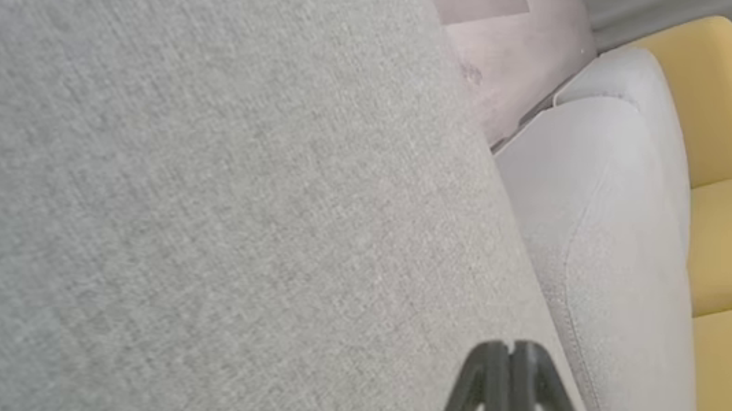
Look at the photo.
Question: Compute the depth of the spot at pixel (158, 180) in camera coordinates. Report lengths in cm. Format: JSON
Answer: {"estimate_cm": 17.2}

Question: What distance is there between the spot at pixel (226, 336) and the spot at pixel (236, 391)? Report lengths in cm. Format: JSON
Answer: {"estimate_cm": 1.4}

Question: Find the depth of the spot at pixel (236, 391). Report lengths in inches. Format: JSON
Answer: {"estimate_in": 6.7}

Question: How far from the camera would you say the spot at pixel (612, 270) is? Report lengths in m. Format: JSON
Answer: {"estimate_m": 0.723}

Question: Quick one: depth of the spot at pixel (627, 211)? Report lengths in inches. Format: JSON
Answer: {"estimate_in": 35.3}

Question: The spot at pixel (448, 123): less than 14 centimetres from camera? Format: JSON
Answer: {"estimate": false}

